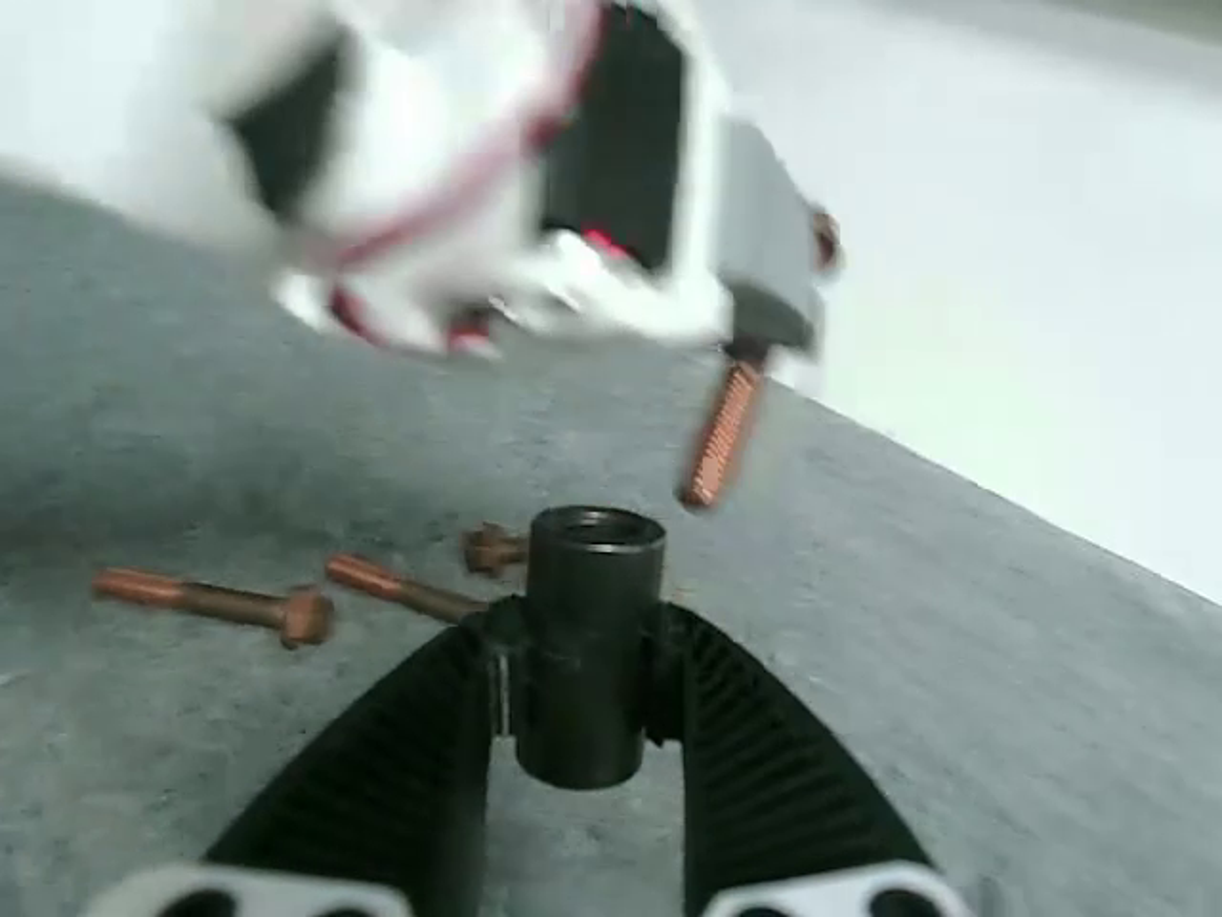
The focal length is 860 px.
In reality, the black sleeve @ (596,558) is 2.2 cm wide.
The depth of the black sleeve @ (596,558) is 11.1 cm.
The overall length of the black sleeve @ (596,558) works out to 3.9 cm.
